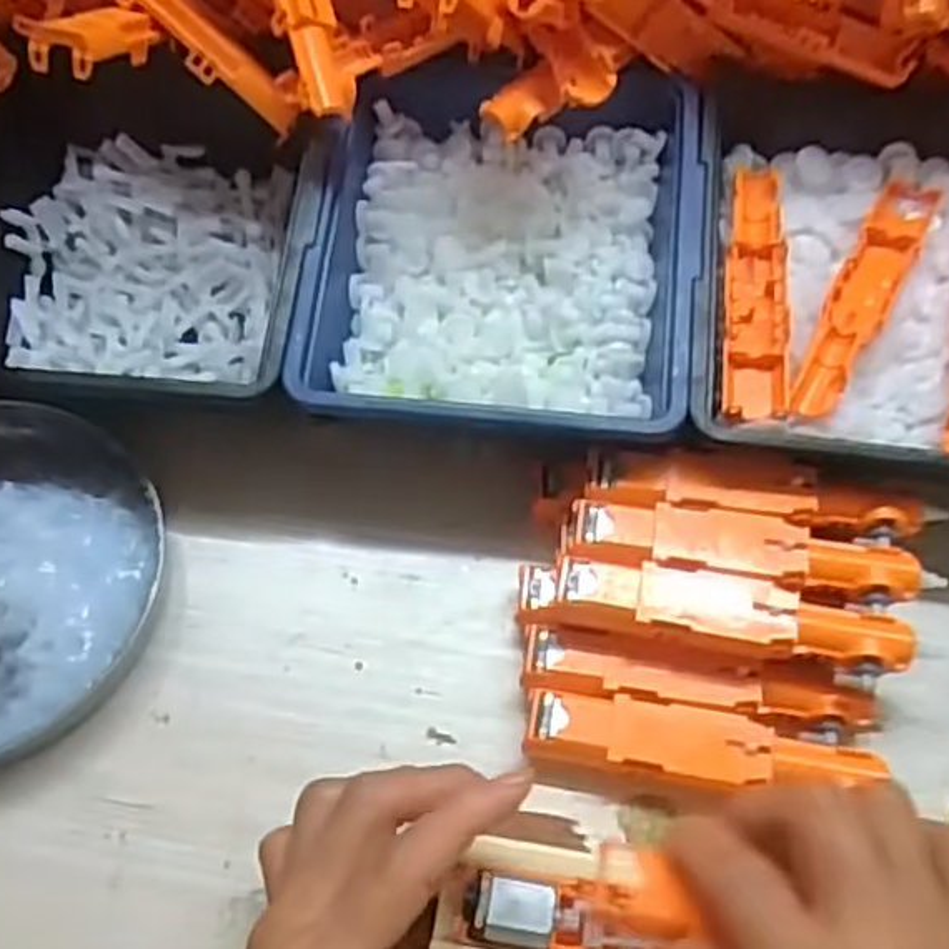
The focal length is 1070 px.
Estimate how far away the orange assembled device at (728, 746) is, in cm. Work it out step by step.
Endpoints: (526, 721), (889, 777)
True span ≈ 12.4 cm
Apparent span = √((889 - 526)² + (777 - 721)²) = 367 px
Depth = focal length × true span / apparent span = 1070 × 12.4 / 367 = 36.2 cm
